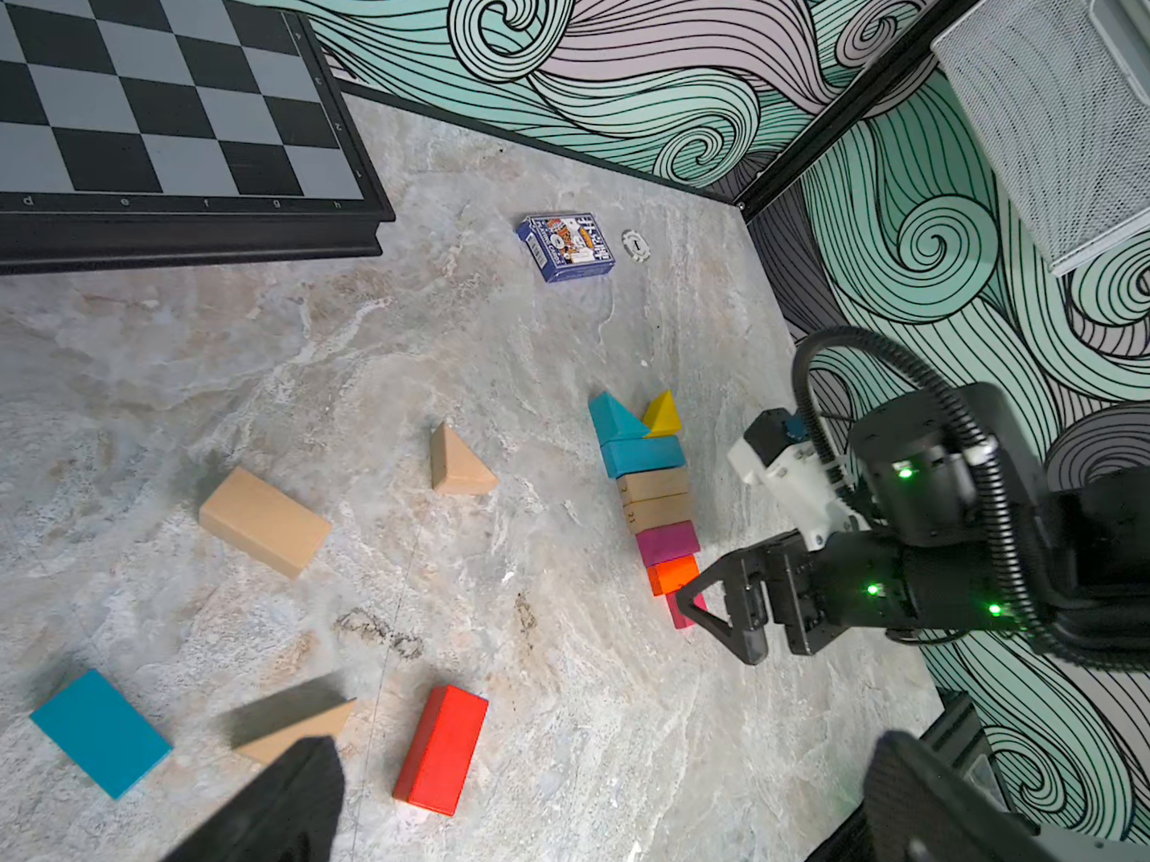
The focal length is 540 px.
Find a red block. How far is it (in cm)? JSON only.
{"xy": [429, 784], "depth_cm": 29.8}
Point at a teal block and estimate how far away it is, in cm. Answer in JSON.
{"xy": [638, 455], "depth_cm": 49.6}
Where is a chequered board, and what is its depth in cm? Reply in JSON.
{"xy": [39, 84], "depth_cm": 29.9}
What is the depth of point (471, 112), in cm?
56.2
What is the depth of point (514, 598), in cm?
39.4
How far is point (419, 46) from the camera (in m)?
0.498
